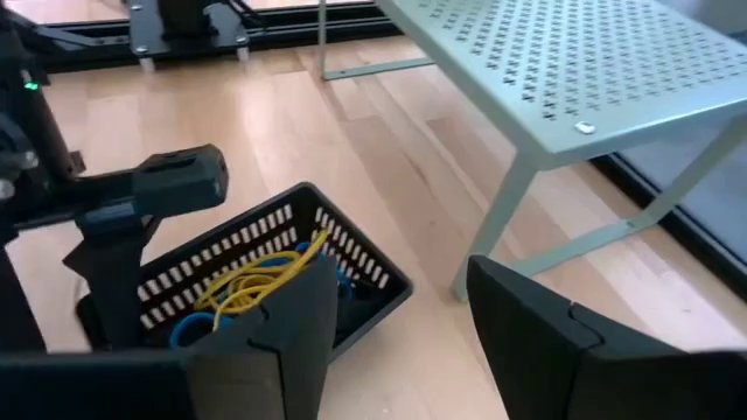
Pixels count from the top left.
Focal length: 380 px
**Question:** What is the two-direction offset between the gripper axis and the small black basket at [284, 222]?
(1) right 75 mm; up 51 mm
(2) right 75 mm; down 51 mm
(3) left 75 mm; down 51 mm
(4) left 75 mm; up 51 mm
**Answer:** 3

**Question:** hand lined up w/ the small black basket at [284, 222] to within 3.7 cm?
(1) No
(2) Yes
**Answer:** 1

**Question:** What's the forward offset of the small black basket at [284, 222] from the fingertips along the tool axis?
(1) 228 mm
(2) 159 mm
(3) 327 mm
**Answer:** 2

